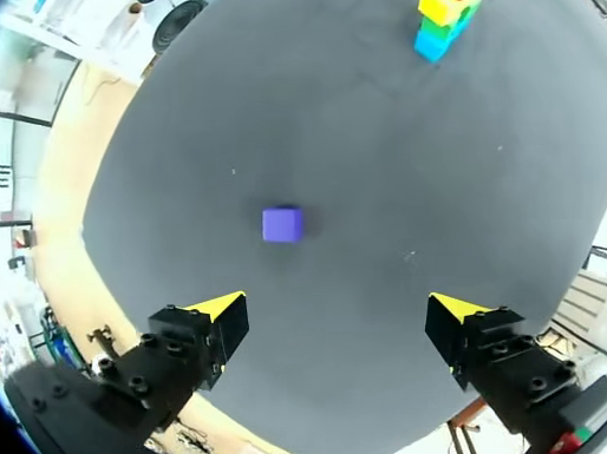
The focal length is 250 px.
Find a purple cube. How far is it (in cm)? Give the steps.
Pixel: (282, 225)
Endpoints: (282, 208), (282, 242)
Apparent size = 242 - 208 = 34 px
Real size: about 3.1 cm
Distance = focal length * real size / apparent size = 250 * 3.1 / 34 = 22.8 cm
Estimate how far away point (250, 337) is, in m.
0.25
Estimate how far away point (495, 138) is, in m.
0.23
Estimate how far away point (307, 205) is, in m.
0.24
